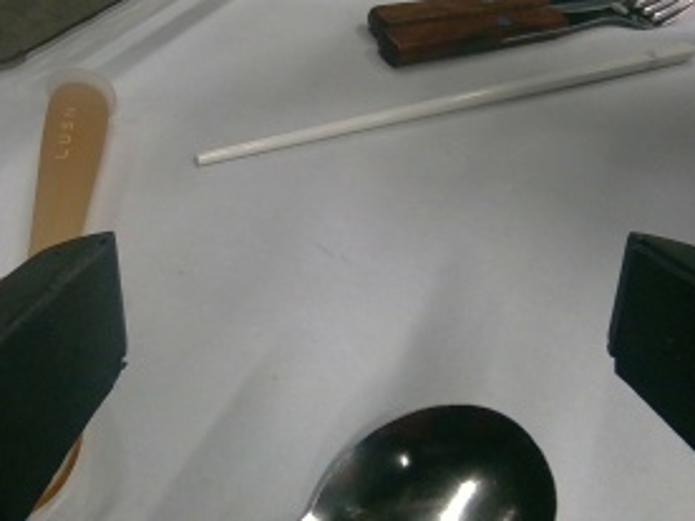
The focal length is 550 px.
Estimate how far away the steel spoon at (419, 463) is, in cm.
11.7
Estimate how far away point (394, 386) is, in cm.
14.1
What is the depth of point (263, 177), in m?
0.179
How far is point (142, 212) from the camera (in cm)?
16.4
